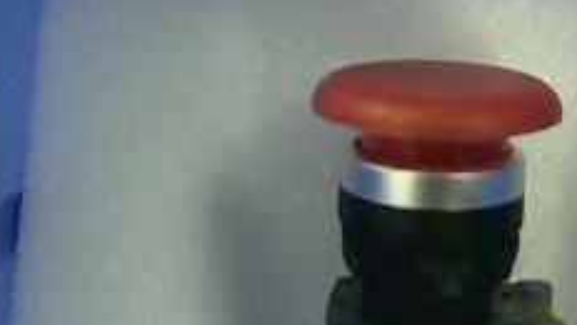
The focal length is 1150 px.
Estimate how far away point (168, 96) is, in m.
0.207
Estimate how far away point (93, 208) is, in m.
0.209
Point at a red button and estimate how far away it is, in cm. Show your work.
Position in the image: (435, 116)
Endpoints: (323, 116), (560, 116)
Span in pixels = 560 - 323 = 237 px
True span: about 3.7 cm
Distance from the camera = focal length * true span / span in pixels = 1150 * 3.7 / 237 = 18.0 cm
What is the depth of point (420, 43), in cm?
20.3
